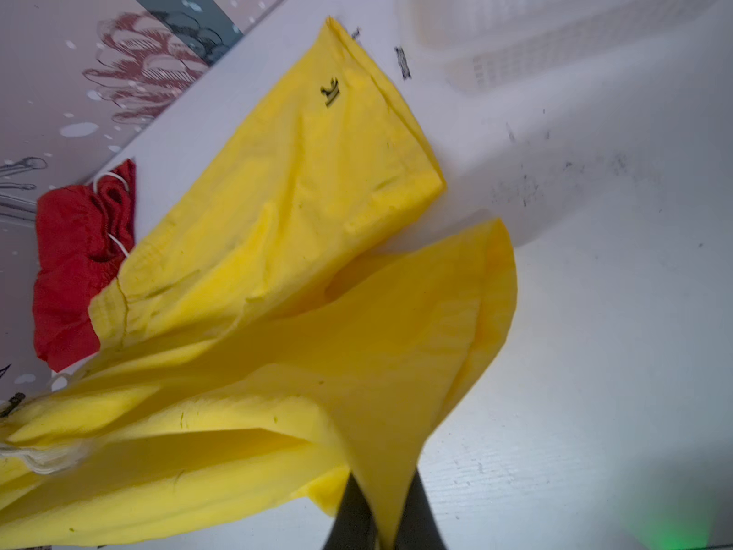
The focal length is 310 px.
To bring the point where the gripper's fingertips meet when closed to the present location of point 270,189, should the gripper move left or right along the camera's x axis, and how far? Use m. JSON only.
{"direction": "left", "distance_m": 0.126}

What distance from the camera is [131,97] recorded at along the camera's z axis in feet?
1.944

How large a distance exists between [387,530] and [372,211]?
0.294 metres

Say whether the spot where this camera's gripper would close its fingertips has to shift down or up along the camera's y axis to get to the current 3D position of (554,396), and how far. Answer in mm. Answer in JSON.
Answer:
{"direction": "down", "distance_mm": 47}

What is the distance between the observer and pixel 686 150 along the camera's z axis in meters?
0.231

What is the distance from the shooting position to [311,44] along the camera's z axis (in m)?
0.433

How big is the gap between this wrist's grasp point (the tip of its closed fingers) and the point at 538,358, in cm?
22.3

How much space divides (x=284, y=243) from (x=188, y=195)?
0.665 feet

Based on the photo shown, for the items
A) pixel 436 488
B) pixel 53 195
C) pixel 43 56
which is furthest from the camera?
pixel 53 195

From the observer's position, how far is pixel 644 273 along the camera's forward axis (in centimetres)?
23.5

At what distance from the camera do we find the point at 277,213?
38.6 centimetres

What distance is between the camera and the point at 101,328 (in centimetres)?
50.1

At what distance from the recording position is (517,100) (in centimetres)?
29.6

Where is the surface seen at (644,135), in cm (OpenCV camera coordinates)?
(23.5, -11.0, 24.5)

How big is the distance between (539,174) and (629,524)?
0.272m

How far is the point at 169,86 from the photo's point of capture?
59.0cm

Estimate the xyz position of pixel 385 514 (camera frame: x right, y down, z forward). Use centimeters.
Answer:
(0.4, 4.6, 6.4)

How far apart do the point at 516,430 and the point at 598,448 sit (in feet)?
0.196

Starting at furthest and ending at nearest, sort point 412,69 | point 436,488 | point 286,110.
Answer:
point 286,110 > point 412,69 > point 436,488

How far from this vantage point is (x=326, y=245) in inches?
13.92

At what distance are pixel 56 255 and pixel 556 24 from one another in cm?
85.3

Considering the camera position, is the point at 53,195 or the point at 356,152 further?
the point at 53,195

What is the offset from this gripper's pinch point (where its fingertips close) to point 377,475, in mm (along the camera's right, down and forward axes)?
(-2, -5, -22)

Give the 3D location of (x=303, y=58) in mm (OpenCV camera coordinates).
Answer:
(-83, -272, 416)

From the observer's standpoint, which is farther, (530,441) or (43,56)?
(43,56)

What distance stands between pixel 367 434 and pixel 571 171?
11.33 inches

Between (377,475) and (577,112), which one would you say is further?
(577,112)
